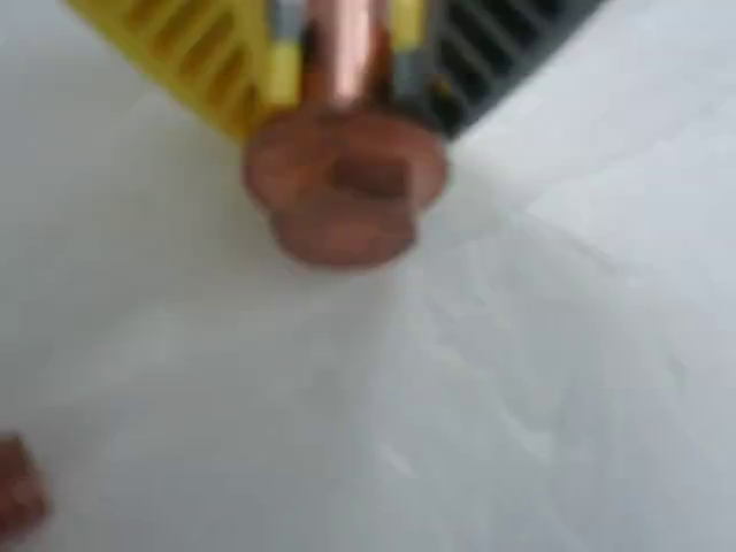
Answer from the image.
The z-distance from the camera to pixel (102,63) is 100 mm.
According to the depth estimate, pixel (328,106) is 77 mm from the camera.
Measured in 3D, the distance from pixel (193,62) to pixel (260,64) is 12 mm.
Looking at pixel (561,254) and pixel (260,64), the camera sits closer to pixel (260,64).
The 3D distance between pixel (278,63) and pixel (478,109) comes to 32 mm.
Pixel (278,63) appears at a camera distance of 79 mm.
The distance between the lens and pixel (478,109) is 84 mm.
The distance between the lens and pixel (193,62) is 82 mm.
